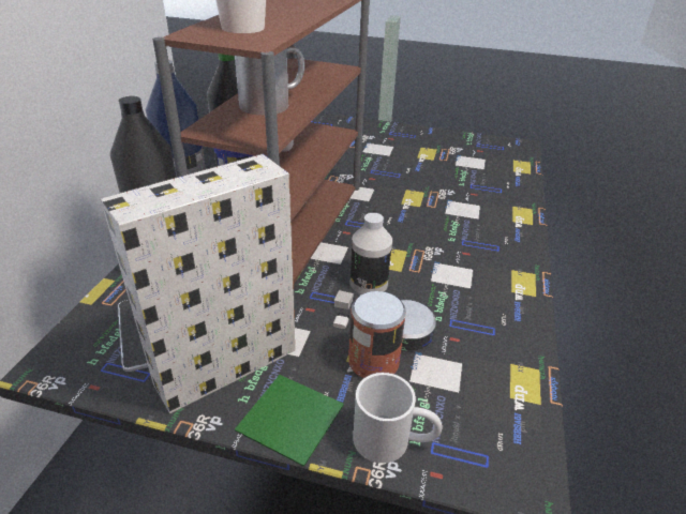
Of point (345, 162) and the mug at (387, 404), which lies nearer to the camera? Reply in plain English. Of the mug at (387, 404) and point (345, 162), the one nearer the lens is the mug at (387, 404).
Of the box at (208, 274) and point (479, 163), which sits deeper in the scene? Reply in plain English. Given the box at (208, 274) and point (479, 163), the farther one from the lens is point (479, 163).
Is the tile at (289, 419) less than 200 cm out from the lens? yes
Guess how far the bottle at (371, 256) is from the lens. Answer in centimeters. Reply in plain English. The depth of the bottle at (371, 256) is 84.4 cm.
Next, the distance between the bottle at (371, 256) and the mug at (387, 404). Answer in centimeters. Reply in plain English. The bottle at (371, 256) and the mug at (387, 404) sit about 25.3 cm from each other.
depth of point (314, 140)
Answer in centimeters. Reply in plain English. Point (314, 140) lies at roughly 105.7 cm from the camera.
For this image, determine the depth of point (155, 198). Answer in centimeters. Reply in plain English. From the viewpoint of this photo, point (155, 198) is 55.4 cm away.
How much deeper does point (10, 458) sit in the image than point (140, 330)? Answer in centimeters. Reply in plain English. The extra depth of point (10, 458) over point (140, 330) is 58.8 cm.
